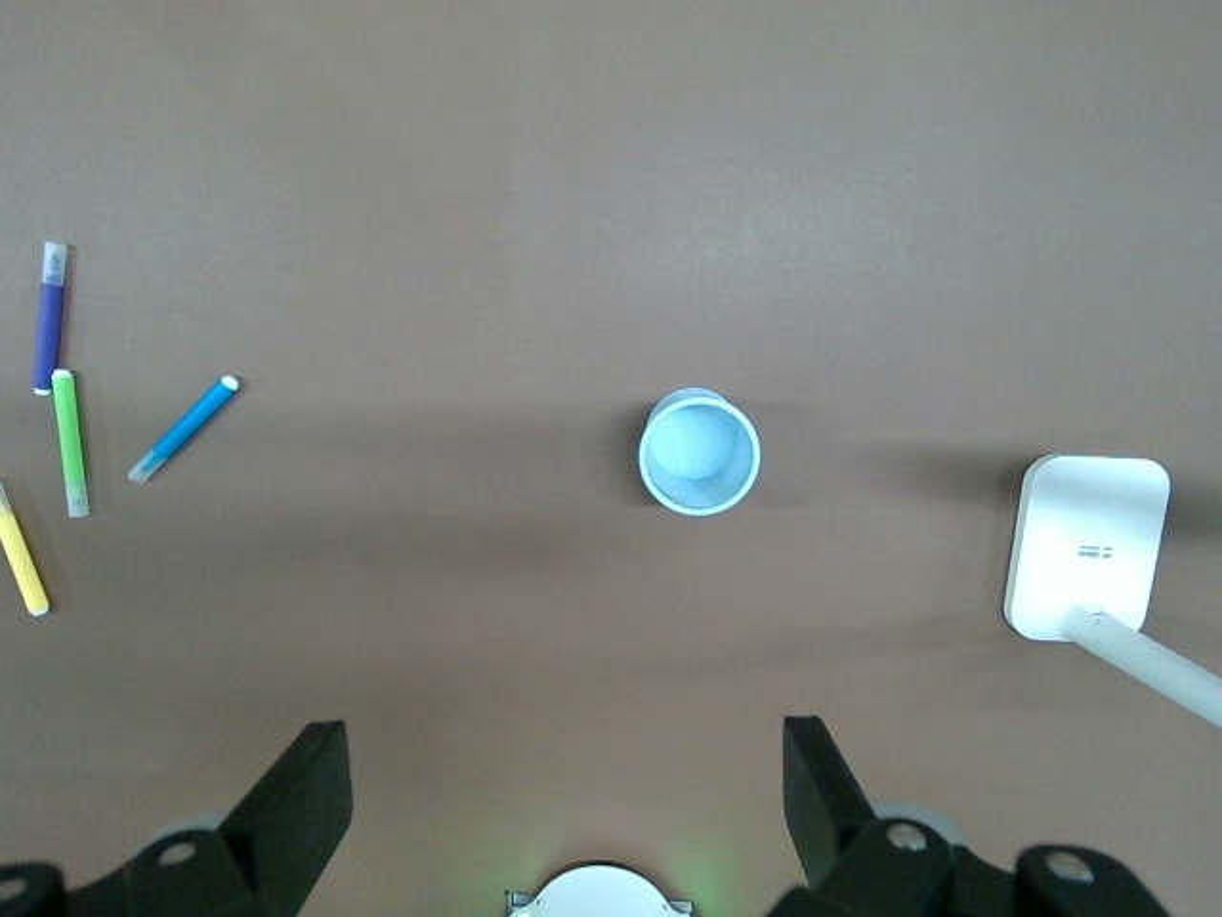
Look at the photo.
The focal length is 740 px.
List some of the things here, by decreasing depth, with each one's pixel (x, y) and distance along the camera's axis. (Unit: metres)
- yellow marker: [12, 539]; 0.668 m
- light blue cup: [699, 455]; 0.645 m
- white desk lamp: [1089, 530]; 0.641 m
- blue marker: [214, 400]; 0.641 m
- green marker: [63, 386]; 0.637 m
- purple marker: [54, 264]; 0.622 m

